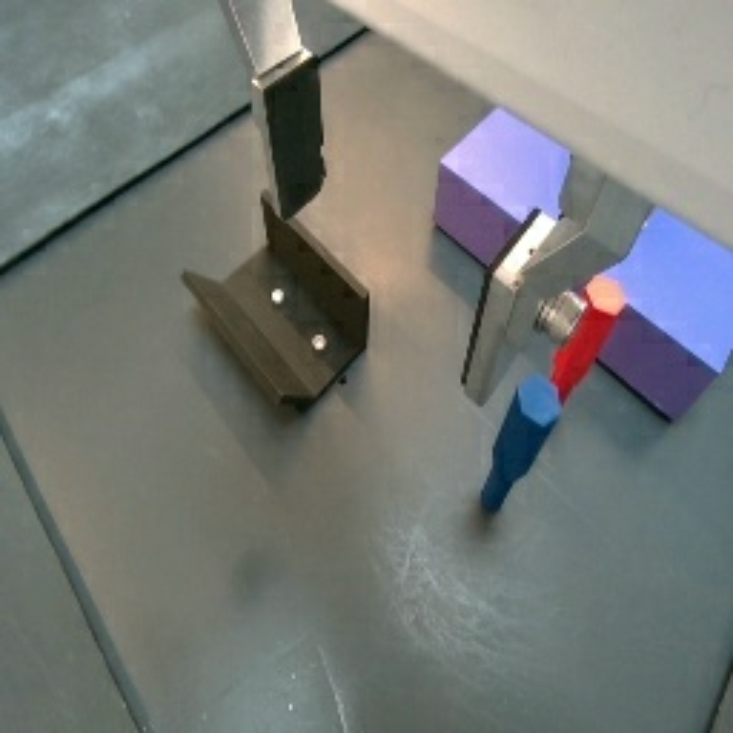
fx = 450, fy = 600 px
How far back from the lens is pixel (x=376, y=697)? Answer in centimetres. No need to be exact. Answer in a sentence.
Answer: Pixel (x=376, y=697) is at a depth of 26 centimetres.
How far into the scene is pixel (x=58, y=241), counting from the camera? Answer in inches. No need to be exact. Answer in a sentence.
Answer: Pixel (x=58, y=241) is at a depth of 16 inches.
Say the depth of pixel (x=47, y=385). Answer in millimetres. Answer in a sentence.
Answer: Along the camera's viewing axis, pixel (x=47, y=385) is 345 millimetres out.
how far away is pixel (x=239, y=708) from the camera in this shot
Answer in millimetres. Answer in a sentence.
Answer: Seen from the camera, pixel (x=239, y=708) lies at a depth of 253 millimetres.
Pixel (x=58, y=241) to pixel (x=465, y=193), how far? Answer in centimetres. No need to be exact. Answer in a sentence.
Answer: Measured point to point, pixel (x=58, y=241) and pixel (x=465, y=193) are 37 centimetres apart.
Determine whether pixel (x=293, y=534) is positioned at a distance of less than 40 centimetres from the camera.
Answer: Yes
